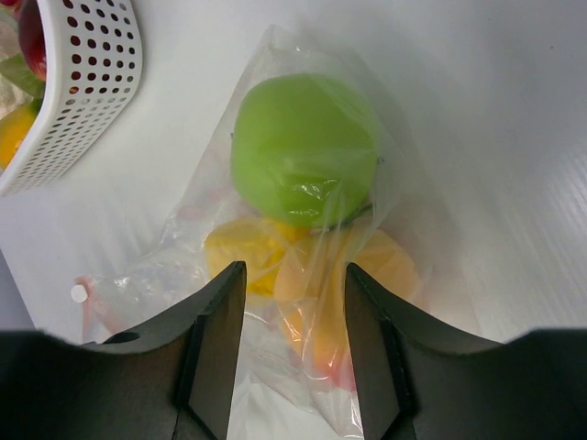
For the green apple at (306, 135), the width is 68 millimeters.
